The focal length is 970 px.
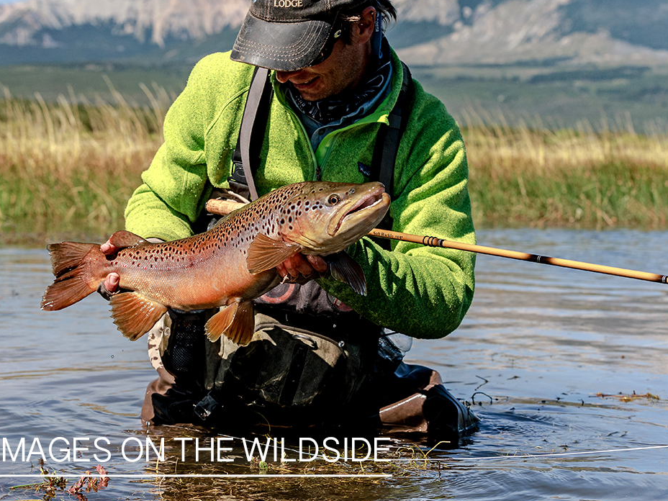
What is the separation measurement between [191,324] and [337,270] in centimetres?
98

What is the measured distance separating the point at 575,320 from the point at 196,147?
381 centimetres

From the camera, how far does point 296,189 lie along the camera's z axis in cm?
293

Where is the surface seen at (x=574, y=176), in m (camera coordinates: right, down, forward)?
(3.57, -1.10, 14.53)

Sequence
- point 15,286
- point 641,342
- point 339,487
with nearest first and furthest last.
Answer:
point 339,487
point 641,342
point 15,286

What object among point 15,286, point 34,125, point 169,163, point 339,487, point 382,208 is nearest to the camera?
point 382,208

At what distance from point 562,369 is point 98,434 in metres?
2.68

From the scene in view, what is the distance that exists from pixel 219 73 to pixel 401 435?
1.64 metres

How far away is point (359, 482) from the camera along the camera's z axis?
10.7 feet

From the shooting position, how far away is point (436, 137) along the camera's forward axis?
3.83 metres

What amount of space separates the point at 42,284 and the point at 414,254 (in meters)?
4.78

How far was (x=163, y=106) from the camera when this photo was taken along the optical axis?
15.4m

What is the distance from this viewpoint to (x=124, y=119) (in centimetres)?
1415

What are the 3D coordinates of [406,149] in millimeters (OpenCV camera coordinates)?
(281, -394, 3783)

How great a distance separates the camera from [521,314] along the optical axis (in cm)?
703

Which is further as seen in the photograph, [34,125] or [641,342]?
[34,125]

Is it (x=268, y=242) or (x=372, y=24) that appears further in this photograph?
(x=372, y=24)

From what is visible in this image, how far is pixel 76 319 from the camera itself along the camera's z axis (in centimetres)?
652

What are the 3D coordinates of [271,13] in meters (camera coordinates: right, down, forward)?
(-0.22, -0.84, 3.45)

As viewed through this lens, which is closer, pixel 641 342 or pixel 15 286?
pixel 641 342

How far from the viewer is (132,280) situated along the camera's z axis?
11.0ft

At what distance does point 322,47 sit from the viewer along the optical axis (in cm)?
333

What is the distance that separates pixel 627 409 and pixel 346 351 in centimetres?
154
